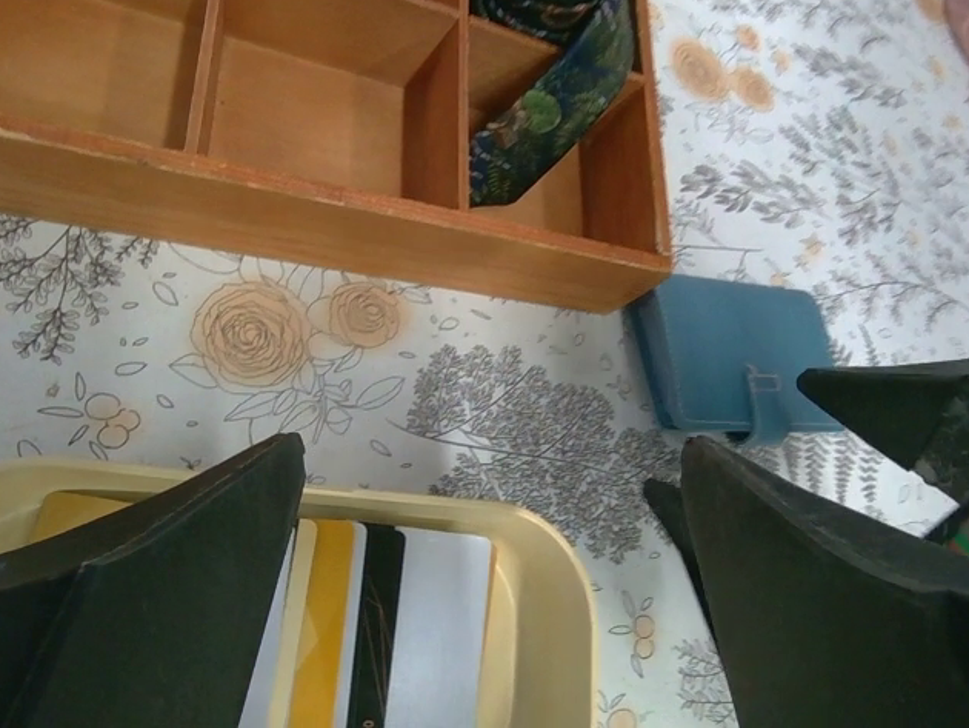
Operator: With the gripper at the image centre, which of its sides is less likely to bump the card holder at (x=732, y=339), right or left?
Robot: Left
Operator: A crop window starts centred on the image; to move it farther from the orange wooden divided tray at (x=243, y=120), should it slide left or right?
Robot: Right
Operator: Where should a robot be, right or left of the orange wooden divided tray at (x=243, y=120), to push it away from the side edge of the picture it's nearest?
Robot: Left
